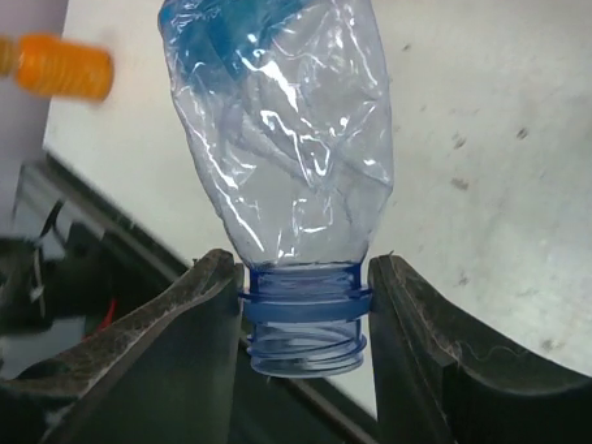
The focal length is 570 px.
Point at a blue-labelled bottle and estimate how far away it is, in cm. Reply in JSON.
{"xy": [272, 41], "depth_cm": 12.8}
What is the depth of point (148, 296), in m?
0.534
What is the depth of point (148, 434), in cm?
6.1
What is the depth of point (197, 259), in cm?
49.4
